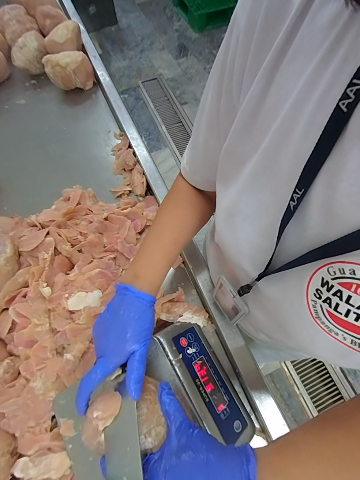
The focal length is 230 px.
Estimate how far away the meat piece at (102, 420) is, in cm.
26.9
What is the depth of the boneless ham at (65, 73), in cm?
77.3
